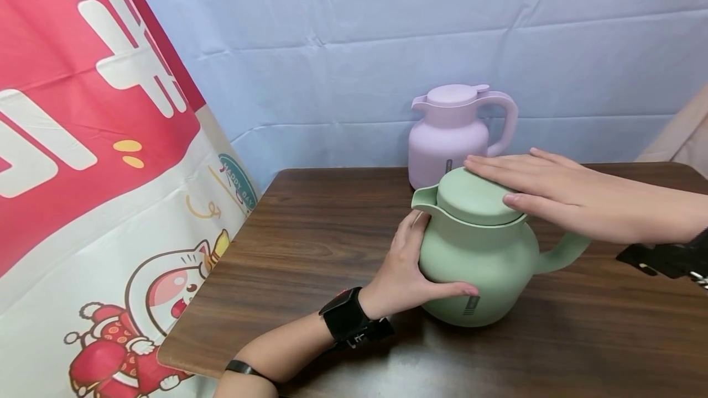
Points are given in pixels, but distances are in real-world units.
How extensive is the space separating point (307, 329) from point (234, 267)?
32.2 cm

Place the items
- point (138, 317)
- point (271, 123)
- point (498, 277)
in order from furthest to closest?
point (271, 123) > point (138, 317) > point (498, 277)

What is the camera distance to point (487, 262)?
29.8cm

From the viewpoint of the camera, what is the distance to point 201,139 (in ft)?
1.870

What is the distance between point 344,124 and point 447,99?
0.911 feet

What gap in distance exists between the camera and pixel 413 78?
552 mm

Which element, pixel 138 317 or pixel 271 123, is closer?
pixel 138 317

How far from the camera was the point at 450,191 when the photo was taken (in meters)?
0.279

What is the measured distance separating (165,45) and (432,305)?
0.689 m

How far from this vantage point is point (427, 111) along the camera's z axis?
511 mm

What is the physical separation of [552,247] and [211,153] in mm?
661

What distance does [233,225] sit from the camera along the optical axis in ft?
2.215

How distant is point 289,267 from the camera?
55.7 centimetres

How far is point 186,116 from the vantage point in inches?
20.79

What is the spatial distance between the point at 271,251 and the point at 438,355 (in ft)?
1.291

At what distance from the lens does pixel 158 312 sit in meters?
0.512

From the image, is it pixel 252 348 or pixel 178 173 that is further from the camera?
pixel 178 173

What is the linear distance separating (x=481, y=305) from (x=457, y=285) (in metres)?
0.063

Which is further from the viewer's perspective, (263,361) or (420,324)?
(420,324)

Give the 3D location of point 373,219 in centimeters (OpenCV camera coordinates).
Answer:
(6.2, 5.6, 62.3)

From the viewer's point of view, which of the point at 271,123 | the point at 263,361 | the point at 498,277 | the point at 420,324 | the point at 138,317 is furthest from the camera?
the point at 271,123

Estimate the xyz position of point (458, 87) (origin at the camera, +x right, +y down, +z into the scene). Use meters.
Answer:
(0.206, -0.228, 0.488)

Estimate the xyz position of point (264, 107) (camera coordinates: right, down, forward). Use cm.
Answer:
(-21.8, -26.7, 69.3)
